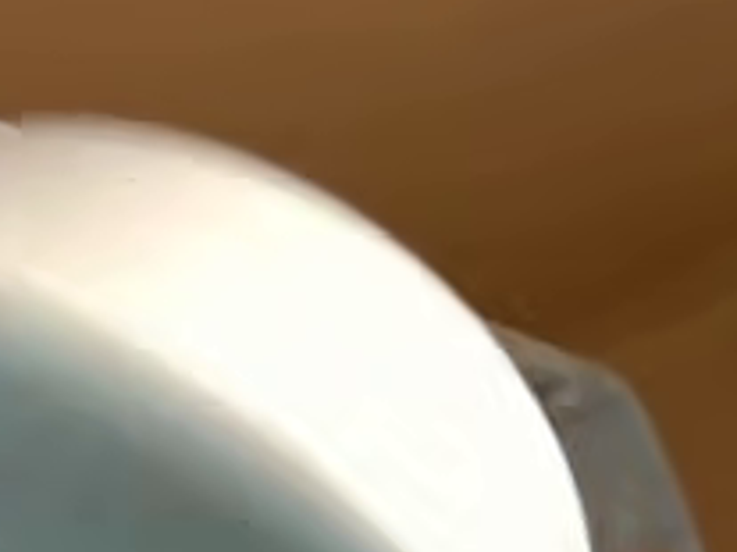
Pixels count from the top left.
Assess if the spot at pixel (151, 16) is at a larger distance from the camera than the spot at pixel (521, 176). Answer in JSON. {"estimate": false}
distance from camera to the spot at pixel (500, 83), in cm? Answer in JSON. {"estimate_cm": 40.4}
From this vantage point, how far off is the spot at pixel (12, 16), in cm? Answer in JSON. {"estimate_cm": 29.6}
